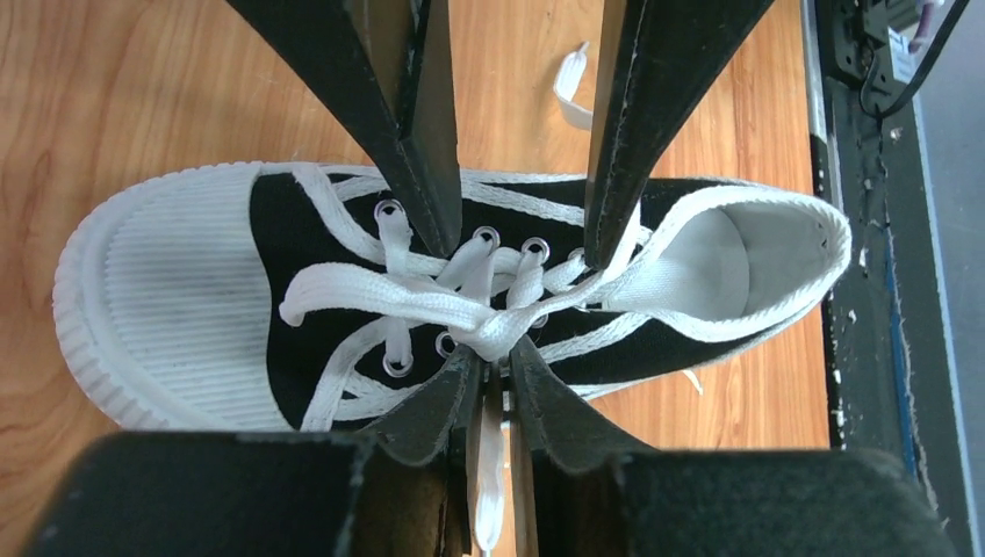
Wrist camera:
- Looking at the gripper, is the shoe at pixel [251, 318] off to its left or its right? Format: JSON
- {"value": "left"}
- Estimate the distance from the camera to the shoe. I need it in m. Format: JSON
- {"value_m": 0.130}
